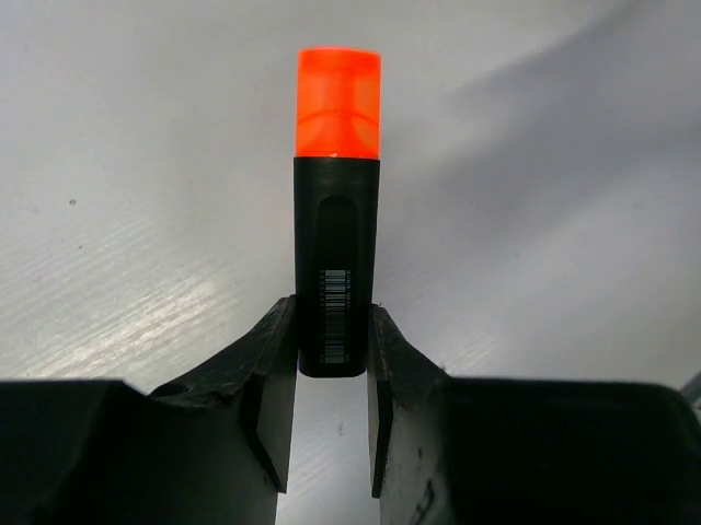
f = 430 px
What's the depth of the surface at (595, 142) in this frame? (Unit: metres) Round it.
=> 0.28 m
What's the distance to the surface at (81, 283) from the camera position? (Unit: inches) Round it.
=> 8 in
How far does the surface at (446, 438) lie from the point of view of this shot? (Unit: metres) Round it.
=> 0.03 m
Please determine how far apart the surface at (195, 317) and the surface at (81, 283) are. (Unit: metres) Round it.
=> 0.06 m
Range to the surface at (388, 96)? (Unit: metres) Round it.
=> 0.25 m
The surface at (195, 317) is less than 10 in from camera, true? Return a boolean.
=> true
